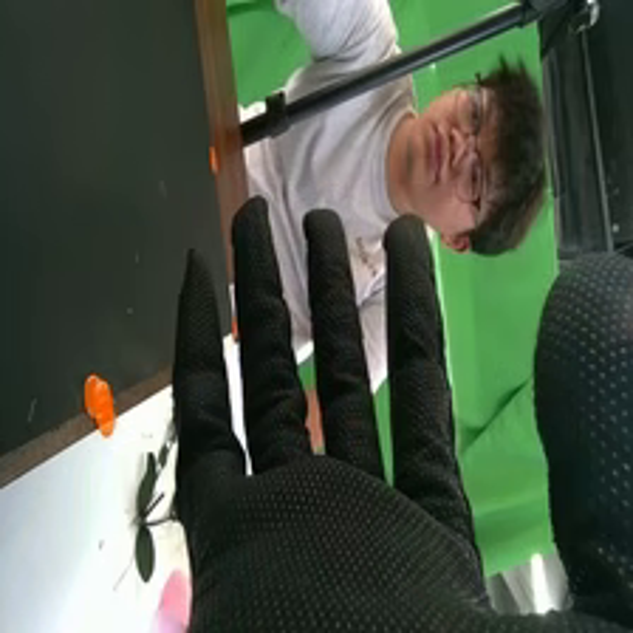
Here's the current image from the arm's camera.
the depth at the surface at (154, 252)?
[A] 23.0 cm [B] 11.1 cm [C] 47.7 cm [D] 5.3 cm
A
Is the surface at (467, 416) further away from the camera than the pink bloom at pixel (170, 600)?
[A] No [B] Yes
B
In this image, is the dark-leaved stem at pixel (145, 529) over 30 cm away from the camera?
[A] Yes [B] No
B
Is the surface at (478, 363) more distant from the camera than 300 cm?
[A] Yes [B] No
B
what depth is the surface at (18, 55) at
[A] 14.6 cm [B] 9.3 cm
A
